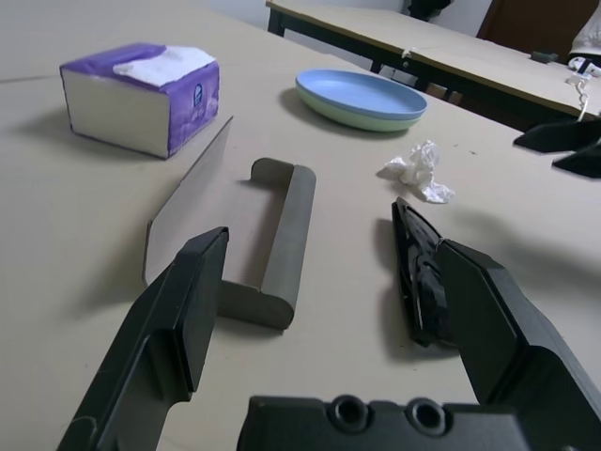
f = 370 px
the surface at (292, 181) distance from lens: 30.7 cm
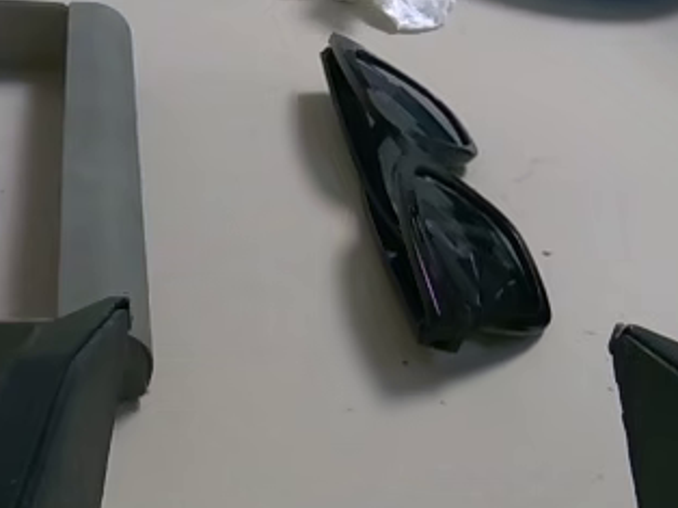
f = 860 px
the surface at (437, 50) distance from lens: 38.7 cm
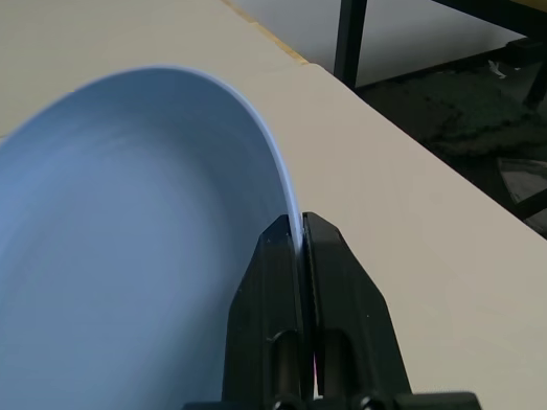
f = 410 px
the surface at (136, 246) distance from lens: 16.4 cm
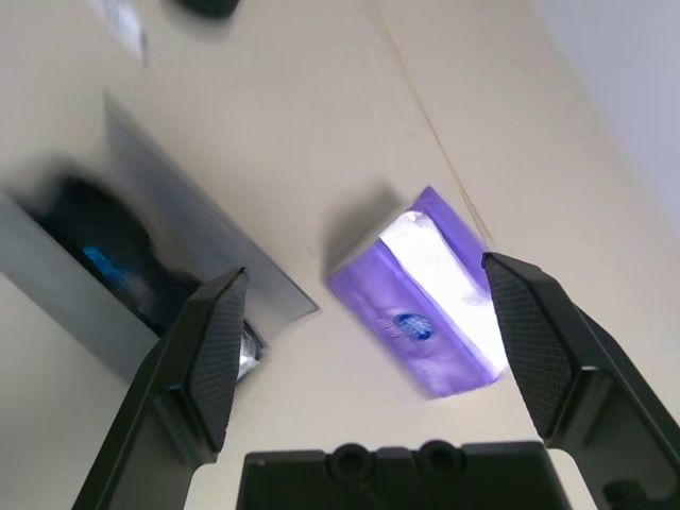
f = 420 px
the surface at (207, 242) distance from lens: 27.6 cm
